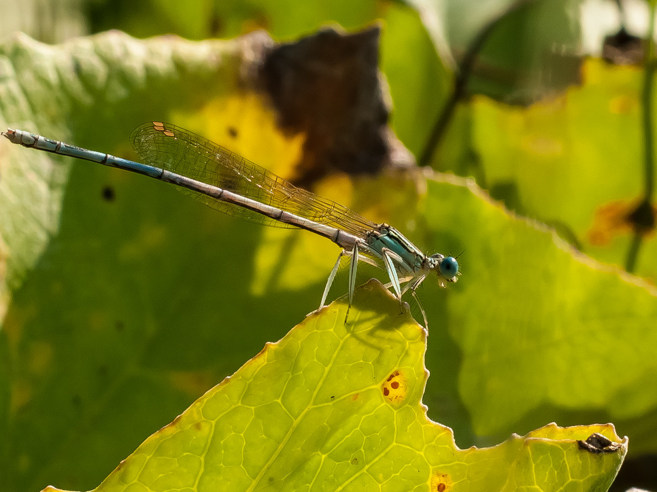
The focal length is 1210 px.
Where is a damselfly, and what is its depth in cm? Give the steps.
Pixel: (264, 200)
Endpoints: (9, 129), (453, 278)
Apparent size = sqrt((453 - 9)**2 + (278 - 129)**2) = 468 px
Actual size ~ 3.6 cm
Distance from the camera = focal length * actual size / apparent size = 1210 * 3.6 / 468 = 9.3 cm
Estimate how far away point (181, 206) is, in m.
0.090
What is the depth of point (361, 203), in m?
0.090
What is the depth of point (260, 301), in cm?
8.9
